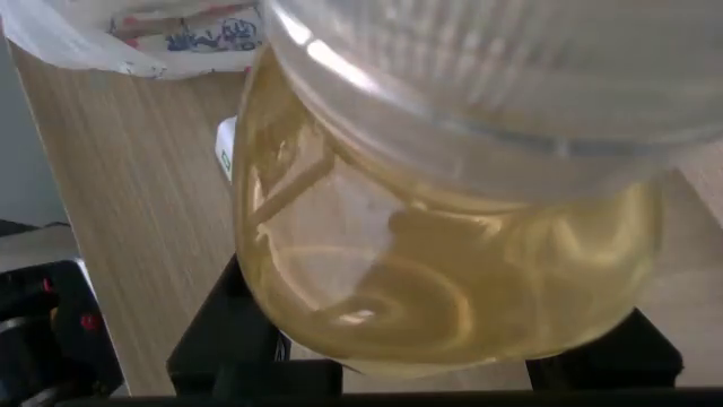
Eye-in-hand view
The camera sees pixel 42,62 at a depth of 360 millimeters.
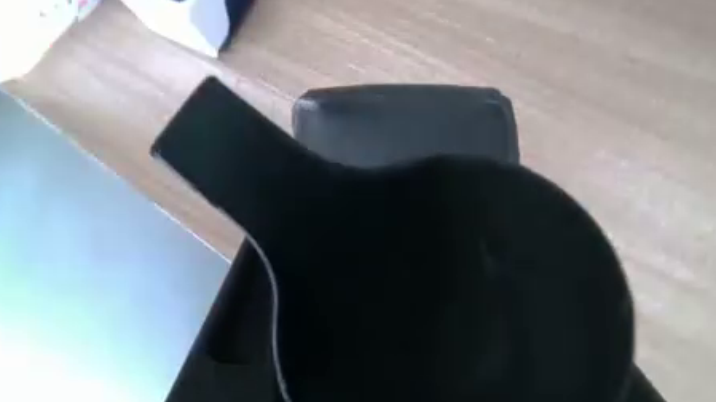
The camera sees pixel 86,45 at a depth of 549 millimeters.
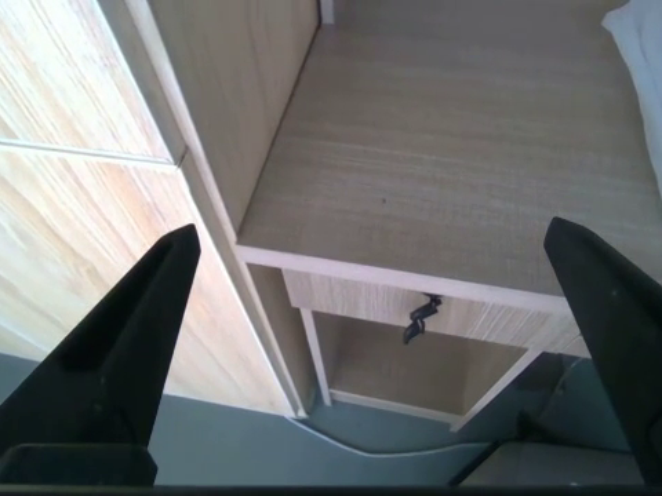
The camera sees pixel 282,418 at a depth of 991 millimeters.
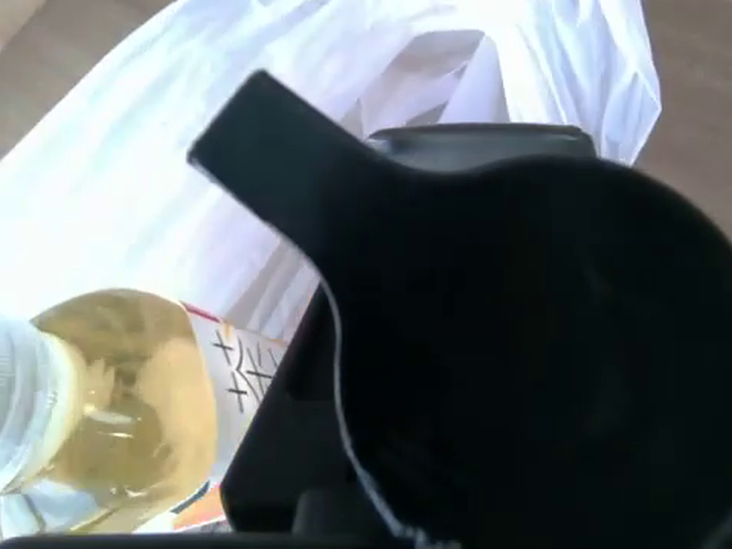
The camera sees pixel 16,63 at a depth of 438 millimeters.
